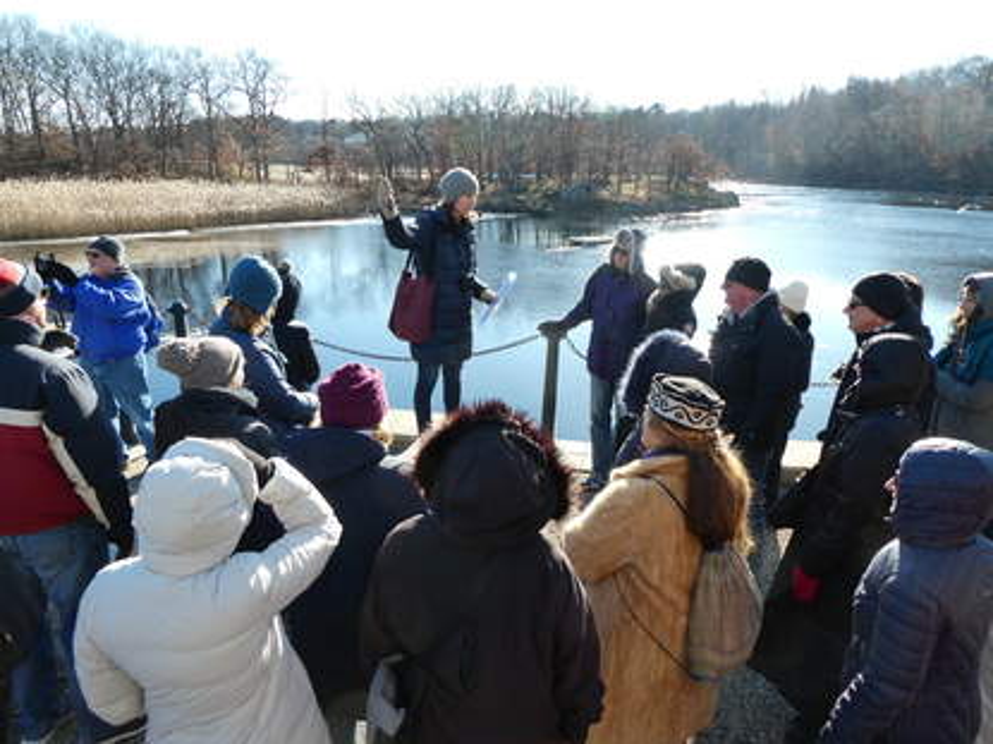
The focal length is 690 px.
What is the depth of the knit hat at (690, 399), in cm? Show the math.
Edge pixels: (648, 392), (723, 412)
Physical span ≈ 20.5 cm
Apparent span = √((723 − 648)² + (412 − 392)²) = 78 px
Depth = focal length × physical span / apparent span = 690 × 20.5 / 78 = 181.3 cm
